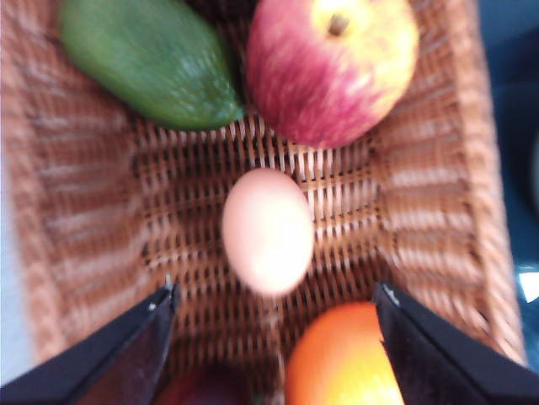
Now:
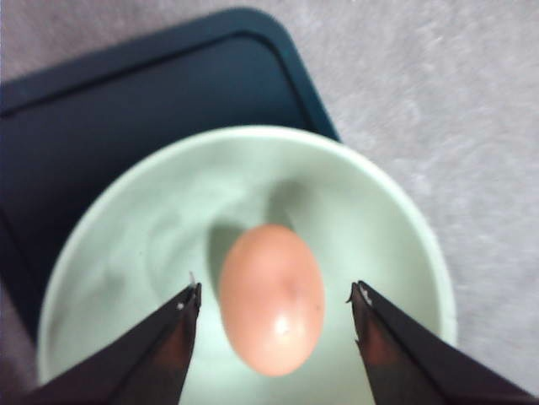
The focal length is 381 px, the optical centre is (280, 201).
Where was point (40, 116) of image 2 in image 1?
out of view
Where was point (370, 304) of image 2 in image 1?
on the gripper
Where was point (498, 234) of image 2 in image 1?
out of view
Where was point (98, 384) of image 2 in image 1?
on the gripper
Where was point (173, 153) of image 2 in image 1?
out of view
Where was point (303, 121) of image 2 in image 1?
out of view
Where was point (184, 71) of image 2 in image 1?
out of view
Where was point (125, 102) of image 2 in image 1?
out of view
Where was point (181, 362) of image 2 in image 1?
on the gripper
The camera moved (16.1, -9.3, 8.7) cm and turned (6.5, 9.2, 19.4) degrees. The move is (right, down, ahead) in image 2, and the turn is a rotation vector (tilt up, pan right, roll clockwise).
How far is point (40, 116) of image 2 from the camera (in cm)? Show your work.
Match in image 1: out of view, so can't triangulate
Estimated depth: about 17.1 cm
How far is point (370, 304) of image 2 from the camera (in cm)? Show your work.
Match in image 1: it moves with the camera, so can't triangulate
Estimated depth: about 10.9 cm
